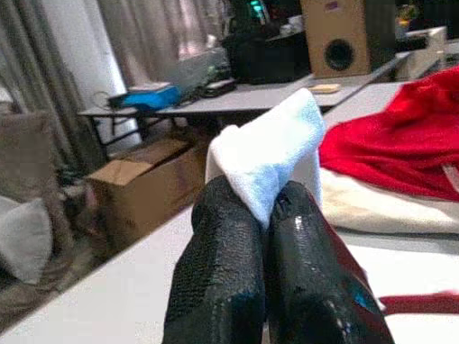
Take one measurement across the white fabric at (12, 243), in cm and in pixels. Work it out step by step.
Real size ≈ 18.7 cm
Endpoints: (8, 271), (19, 204)
Size in pixels = √((19 − 8)² + (271 − 204)²) = 68 px
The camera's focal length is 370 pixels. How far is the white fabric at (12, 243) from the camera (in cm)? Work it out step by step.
Depth = focal length × real size ÷ size in pixels = 370 × 18.7 ÷ 68 = 101.8 cm
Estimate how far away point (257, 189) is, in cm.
7.4
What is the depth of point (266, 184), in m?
0.075
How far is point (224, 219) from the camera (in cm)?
6.8
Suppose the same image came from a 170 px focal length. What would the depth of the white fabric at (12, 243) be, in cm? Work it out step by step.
Depth = focal length × real size ÷ size in pixels = 170 × 18.7 ÷ 68 = 46.8 cm
